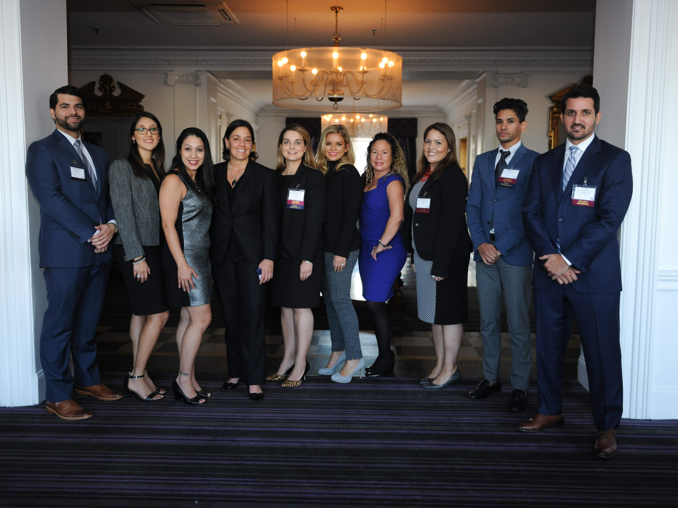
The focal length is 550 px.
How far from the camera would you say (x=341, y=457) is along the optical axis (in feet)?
8.32

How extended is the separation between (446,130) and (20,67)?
2.42 meters

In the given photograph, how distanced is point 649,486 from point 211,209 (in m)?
2.49

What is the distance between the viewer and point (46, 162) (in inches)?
113

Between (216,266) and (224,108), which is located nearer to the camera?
(216,266)

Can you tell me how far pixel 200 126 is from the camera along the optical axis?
8937 millimetres

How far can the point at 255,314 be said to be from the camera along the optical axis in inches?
124

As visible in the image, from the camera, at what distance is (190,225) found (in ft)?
9.84

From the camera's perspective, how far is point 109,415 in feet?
9.83

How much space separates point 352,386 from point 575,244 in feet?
5.40

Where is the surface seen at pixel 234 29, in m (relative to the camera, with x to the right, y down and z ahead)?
(-1.38, -2.98, 7.25)

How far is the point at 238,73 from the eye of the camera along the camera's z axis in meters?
8.91

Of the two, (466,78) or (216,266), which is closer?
(216,266)

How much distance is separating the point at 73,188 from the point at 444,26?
5.66m

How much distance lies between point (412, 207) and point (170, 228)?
1.47 metres

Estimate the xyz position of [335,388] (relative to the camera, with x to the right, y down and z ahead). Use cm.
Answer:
(-2, 84, 344)

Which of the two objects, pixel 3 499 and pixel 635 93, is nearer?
pixel 3 499

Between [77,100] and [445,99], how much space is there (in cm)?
1132

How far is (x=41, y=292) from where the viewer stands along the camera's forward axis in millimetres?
3177

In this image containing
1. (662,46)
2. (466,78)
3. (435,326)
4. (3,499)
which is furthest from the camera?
(466,78)

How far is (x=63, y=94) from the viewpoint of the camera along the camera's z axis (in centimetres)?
294

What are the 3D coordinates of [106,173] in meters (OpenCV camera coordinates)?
(-1.35, -0.47, 3.18)

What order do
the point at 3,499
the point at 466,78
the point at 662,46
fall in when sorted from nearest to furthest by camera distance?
the point at 3,499 → the point at 662,46 → the point at 466,78
